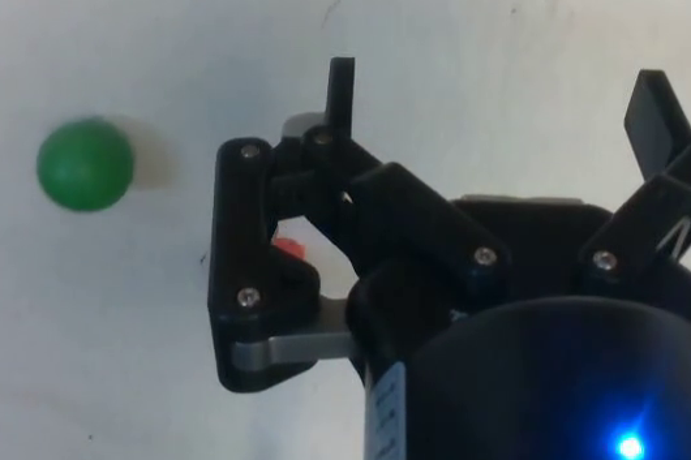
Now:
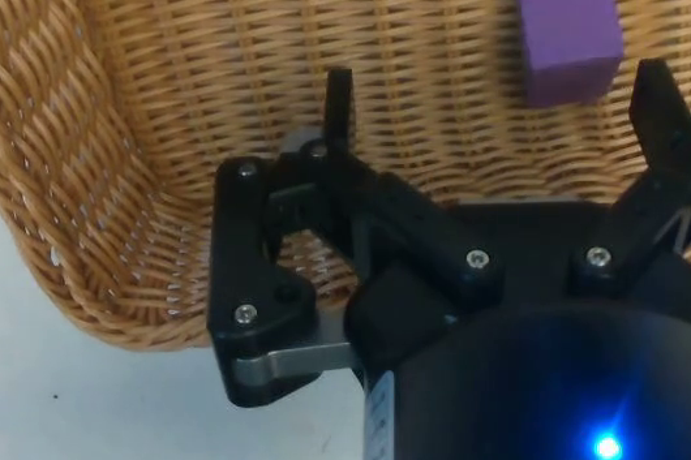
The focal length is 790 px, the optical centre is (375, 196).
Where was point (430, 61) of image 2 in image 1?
out of view
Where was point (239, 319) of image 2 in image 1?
moved
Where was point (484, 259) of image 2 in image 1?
moved
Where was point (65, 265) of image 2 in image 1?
out of view
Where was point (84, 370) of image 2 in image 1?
out of view
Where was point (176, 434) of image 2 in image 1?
out of view
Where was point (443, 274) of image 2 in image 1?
moved
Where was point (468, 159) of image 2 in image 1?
out of view
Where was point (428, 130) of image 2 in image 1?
out of view
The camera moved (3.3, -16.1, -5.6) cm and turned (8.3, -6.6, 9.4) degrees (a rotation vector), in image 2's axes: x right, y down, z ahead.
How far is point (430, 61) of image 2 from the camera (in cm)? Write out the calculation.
Match in image 1: out of view, so can't triangulate
Depth ≈ 28.5 cm
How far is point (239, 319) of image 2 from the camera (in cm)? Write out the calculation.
Match in image 1: it moved, so can't triangulate
Depth ≈ 14.2 cm
